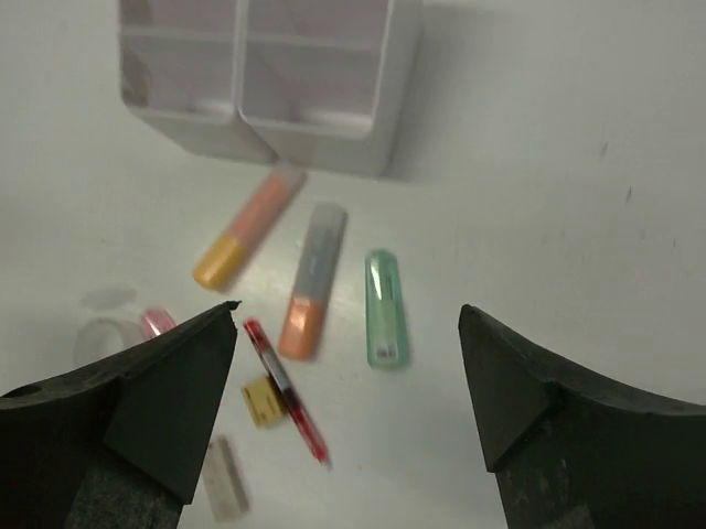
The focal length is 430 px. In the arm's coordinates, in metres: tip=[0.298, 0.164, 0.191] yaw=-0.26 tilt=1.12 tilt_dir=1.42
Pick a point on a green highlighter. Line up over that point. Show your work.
Green highlighter: pixel (388, 346)
Spot straight below the gripper: (403, 342)
Offset right in the picture: about -0.009 m
Offset up in the picture: about -0.004 m
Picture right, in the arm's axes = (cos(yaw), sin(yaw)) = (cos(-0.26), sin(-0.26)) = (0.966, -0.257)
Picture up, in the arm's axes = (-sin(yaw), cos(yaw)) = (0.257, 0.966)
Move = offset right * picture right + offset up * picture up = -0.009 * (0.966, -0.257) + (-0.004) * (0.257, 0.966) = (-0.010, -0.002) m
Target = tip + move = (0.298, 0.164) + (-0.010, -0.002) = (0.288, 0.162) m
Length of the move = sqrt((-0.010)^2 + (-0.002)^2) = 0.010 m
Lined up before the move (within 0.02 m)? 0.010 < 0.02, so yes
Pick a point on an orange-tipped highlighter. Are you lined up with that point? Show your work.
Orange-tipped highlighter: pixel (302, 325)
Spot straight below the gripper: (403, 342)
Offset right in the picture: about -0.070 m
Offset up in the picture: about 0.011 m
Picture right, in the arm's axes = (cos(yaw), sin(yaw)) = (cos(-0.26), sin(-0.26)) = (0.966, -0.257)
Picture up, in the arm's axes = (-sin(yaw), cos(yaw)) = (0.257, 0.966)
Move = offset right * picture right + offset up * picture up = -0.070 * (0.966, -0.257) + 0.011 * (0.257, 0.966) = (-0.065, 0.029) m
Target = tip + move = (0.298, 0.164) + (-0.065, 0.029) = (0.233, 0.193) m
Length of the move = sqrt((-0.065)^2 + 0.029^2) = 0.071 m
Lined up (within 0.02 m)? 0.071 >= 0.02, so no
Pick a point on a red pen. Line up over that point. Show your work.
Red pen: pixel (254, 330)
Spot straight below the gripper: (403, 342)
Offset right in the picture: about -0.112 m
Offset up in the picture: about 0.009 m
Picture right, in the arm's axes = (cos(yaw), sin(yaw)) = (cos(-0.26), sin(-0.26)) = (0.966, -0.257)
Picture up, in the arm's axes = (-sin(yaw), cos(yaw)) = (0.257, 0.966)
Move = offset right * picture right + offset up * picture up = -0.112 * (0.966, -0.257) + 0.009 * (0.257, 0.966) = (-0.106, 0.037) m
Target = tip + move = (0.298, 0.164) + (-0.106, 0.037) = (0.192, 0.201) m
Length of the move = sqrt((-0.106)^2 + 0.037^2) = 0.112 m
Lined up before the move (within 0.02 m)? 0.112 >= 0.02, so no
